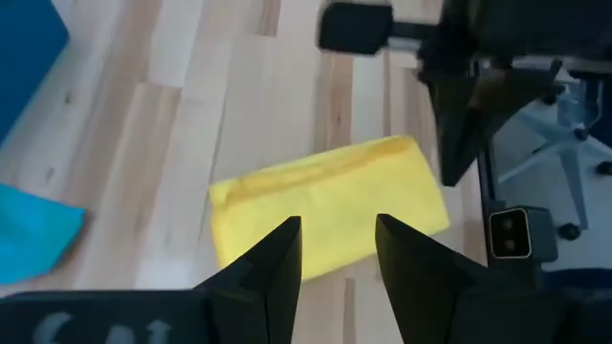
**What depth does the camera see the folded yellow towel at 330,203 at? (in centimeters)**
27.6 cm

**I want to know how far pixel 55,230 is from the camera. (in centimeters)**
25.5 cm

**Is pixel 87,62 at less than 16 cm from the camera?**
nope

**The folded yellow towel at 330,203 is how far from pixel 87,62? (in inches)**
11.2 in

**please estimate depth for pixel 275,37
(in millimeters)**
352 mm

